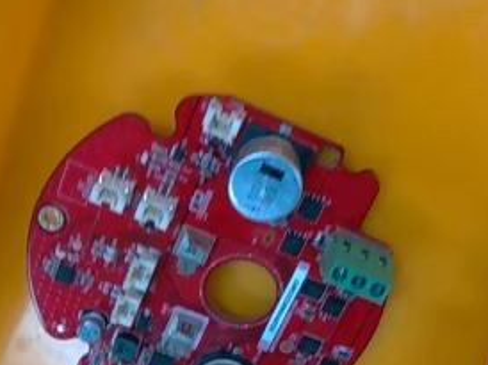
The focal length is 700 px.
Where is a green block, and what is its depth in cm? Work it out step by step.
Location: (346, 260)
Opposite edges: (325, 251), (391, 282)
Span in pixels = sqrt((391 - 325)^2 + (282 - 251)^2) = 73 px
True span: about 1.8 cm
Distance = focal length * true span / span in pixels = 700 * 1.8 / 73 = 17.3 cm
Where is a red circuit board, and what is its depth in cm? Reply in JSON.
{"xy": [73, 257], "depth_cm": 17.5}
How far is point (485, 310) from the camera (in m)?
0.186
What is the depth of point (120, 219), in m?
0.172
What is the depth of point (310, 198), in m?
0.172
